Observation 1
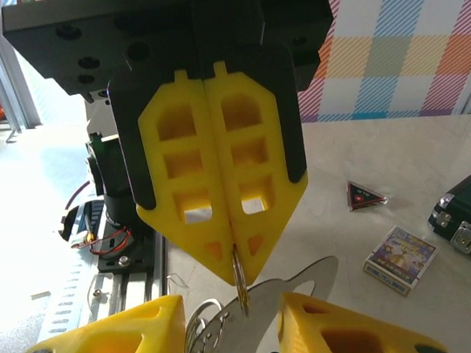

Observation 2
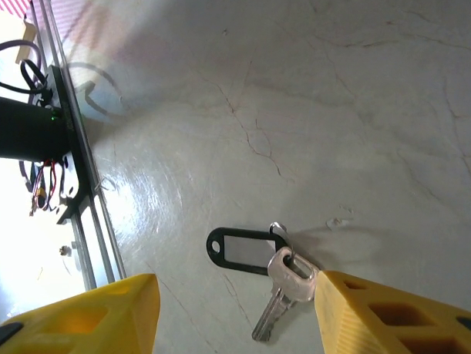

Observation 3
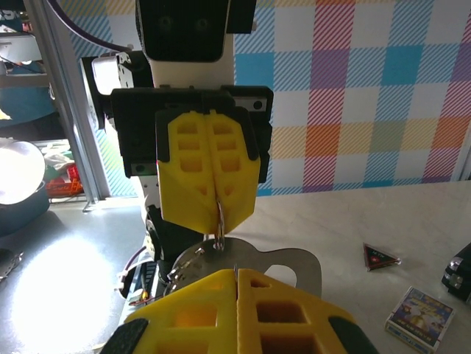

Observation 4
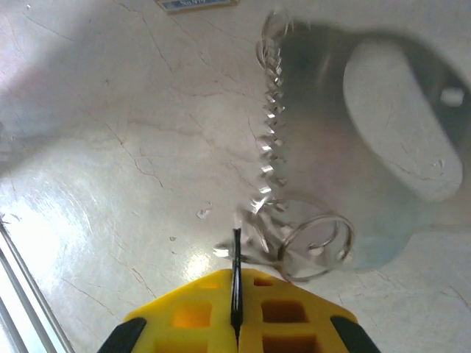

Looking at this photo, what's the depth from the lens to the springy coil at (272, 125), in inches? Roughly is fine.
7 inches, roughly.
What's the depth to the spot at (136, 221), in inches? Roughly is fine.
Roughly 8 inches.
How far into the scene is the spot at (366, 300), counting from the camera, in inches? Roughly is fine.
Depth: 6 inches.
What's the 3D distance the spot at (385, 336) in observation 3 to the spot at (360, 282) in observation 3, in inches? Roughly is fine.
Around 4 inches.
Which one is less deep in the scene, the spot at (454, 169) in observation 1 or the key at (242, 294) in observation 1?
The key at (242, 294) in observation 1 is nearer.
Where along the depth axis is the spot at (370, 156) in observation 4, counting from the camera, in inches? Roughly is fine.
The depth is 6 inches.
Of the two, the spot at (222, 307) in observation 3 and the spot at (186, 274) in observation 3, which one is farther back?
Looks like the spot at (186, 274) in observation 3.
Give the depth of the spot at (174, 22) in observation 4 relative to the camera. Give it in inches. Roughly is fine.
It's 8 inches away.
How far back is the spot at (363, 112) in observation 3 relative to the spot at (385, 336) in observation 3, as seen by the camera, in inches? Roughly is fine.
About 13 inches.
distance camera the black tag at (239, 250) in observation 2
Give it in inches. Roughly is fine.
The depth is 6 inches.
